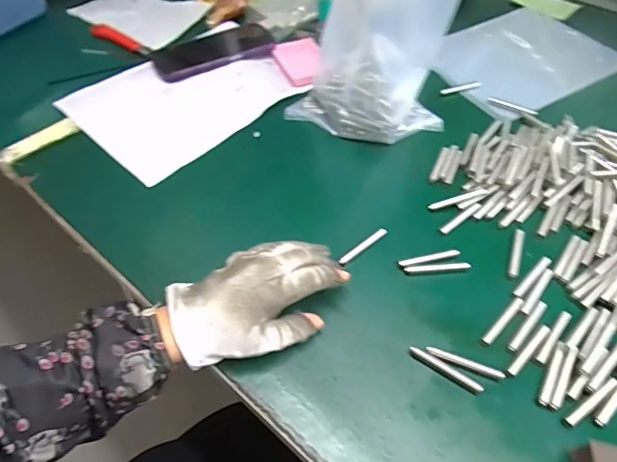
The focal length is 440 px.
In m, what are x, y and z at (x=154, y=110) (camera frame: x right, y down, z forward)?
(-0.224, -0.175, 0.642)

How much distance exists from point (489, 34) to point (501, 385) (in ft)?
1.864

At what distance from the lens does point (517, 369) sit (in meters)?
0.349

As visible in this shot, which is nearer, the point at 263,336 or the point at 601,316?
the point at 263,336

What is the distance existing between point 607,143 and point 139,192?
53.7 cm

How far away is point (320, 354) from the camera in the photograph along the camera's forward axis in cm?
36.1

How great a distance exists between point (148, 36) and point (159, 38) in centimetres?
3.1

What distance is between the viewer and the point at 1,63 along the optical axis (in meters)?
0.660

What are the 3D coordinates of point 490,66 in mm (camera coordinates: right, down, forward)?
(264, -240, 643)

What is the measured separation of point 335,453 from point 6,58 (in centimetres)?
72.6

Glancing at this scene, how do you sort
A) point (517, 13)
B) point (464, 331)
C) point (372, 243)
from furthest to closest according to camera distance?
point (517, 13) > point (372, 243) > point (464, 331)

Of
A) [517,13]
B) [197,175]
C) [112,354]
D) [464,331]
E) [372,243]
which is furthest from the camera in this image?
[517,13]

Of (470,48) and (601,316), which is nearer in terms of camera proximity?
(601,316)

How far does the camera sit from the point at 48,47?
68.9cm

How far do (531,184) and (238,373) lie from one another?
0.356m

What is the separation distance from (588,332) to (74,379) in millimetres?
398

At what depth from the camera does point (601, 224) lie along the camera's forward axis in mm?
438

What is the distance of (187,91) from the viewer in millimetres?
630

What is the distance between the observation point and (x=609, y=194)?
45.2 cm

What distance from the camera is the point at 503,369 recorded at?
0.350m

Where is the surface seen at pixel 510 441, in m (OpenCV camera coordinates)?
(0.146, 0.152, 0.319)

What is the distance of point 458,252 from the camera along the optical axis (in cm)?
42.3
